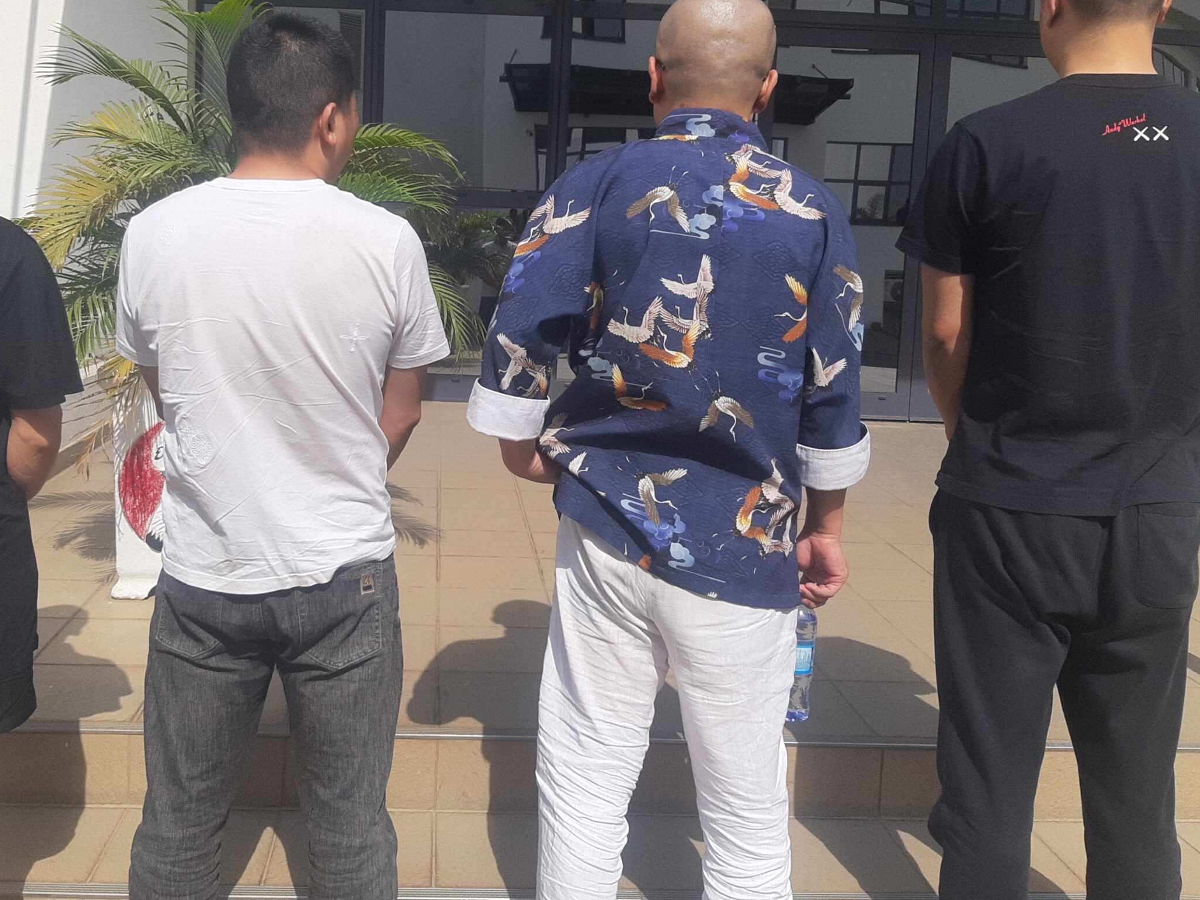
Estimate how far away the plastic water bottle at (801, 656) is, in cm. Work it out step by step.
Edge pixels: (809, 608), (796, 721)
Actual size ≈ 17.1 cm
Size in pixels = sqrt((809 - 796)^2 + (721 - 608)^2) = 114 px
Focal length ≈ 1160 px
Depth = focal length * actual size / size in pixels = 1160 * 17.1 / 114 = 174.0 cm
